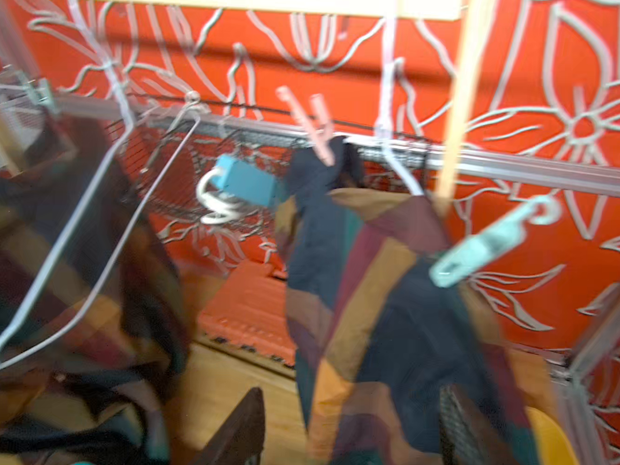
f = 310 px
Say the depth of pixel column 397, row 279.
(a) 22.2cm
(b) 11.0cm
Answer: a
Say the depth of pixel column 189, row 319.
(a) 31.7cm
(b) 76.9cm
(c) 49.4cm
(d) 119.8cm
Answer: b
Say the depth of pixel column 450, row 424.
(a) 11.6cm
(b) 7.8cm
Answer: b
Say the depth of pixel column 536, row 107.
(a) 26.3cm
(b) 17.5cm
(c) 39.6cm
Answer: c
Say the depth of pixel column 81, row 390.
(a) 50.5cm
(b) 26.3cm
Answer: a
